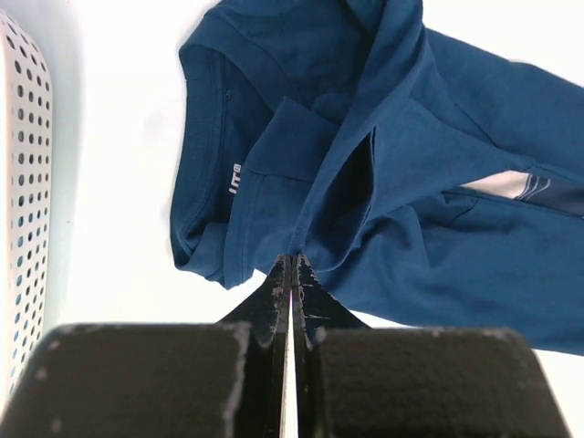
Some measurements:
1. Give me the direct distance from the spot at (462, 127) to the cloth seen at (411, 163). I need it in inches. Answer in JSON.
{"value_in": 2.0}
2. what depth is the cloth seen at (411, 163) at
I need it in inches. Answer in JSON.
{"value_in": 9.9}
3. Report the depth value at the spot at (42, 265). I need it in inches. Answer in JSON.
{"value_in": 9.1}
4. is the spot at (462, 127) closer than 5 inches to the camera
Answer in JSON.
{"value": false}
